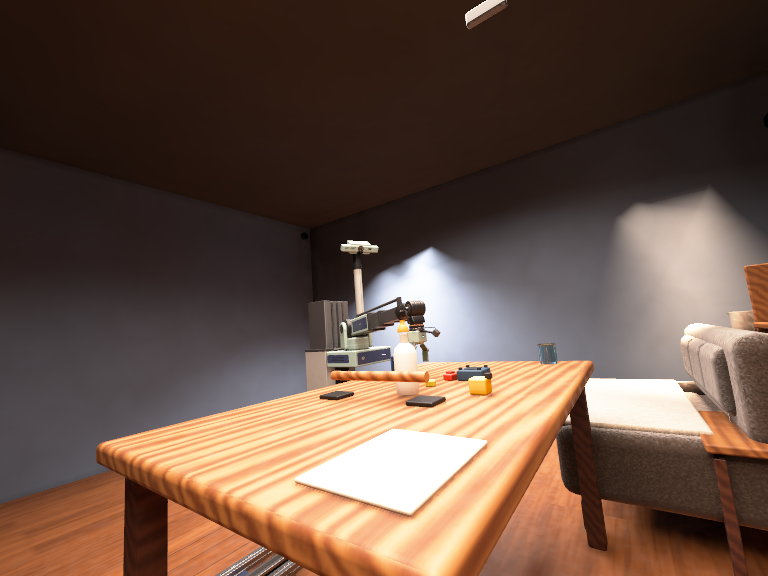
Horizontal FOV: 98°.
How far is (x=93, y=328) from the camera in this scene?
2.88 meters

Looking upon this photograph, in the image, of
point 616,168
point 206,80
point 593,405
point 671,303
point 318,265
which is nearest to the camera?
point 593,405

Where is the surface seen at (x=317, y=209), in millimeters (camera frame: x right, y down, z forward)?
(-855, -1010, 4329)

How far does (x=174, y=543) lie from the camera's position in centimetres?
171.4

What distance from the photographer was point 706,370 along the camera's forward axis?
5.136 ft

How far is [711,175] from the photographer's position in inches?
99.04

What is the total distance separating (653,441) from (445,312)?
239.8 cm

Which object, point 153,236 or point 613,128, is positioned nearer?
point 613,128

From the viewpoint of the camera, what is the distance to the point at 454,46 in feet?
6.44

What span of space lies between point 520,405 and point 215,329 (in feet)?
11.94

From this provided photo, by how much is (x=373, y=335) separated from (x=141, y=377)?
2.42m

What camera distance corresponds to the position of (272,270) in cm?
444.6

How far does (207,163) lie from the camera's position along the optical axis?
9.934 feet

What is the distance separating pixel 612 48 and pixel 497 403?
2.41 meters

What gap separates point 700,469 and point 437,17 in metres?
2.36

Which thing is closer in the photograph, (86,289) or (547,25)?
(547,25)

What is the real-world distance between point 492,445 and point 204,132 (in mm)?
2933

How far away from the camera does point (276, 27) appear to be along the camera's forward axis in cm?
175.8

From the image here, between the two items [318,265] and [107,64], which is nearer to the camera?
[107,64]

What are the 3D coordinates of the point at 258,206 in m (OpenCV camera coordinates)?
(-1.524, -0.989, 4.086)

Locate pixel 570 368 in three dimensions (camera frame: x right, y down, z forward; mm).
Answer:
(762, 329, 1376)

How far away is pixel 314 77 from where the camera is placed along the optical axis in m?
2.12

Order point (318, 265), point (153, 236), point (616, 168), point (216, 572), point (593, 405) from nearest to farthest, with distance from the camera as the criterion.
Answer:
point (216, 572) → point (593, 405) → point (616, 168) → point (153, 236) → point (318, 265)
